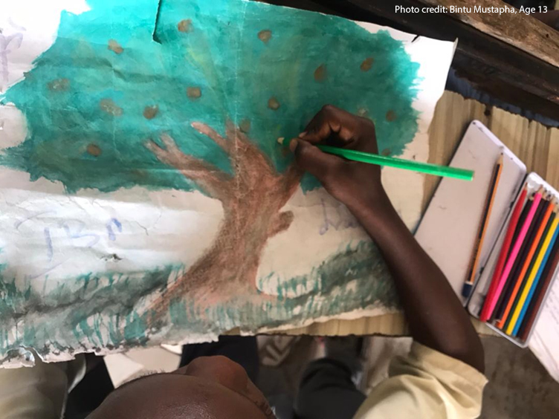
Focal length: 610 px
What is the depth value of the red pencil @ (503,255)? Measure in centimeters. A rough figure will do. about 68 cm
What's the distance to the colored pencil @ (398,163) from the camera position? Measure in centimeters. A rough figure will do. about 53 cm
please estimate depth for point (59,273)
Measure in centimeters. A rough figure will do. about 54 cm
what's the real distance the black pencil @ (519,261) to the colored pencil @ (398,163)
Measure in centimeters. A rough figure will do. about 25 cm
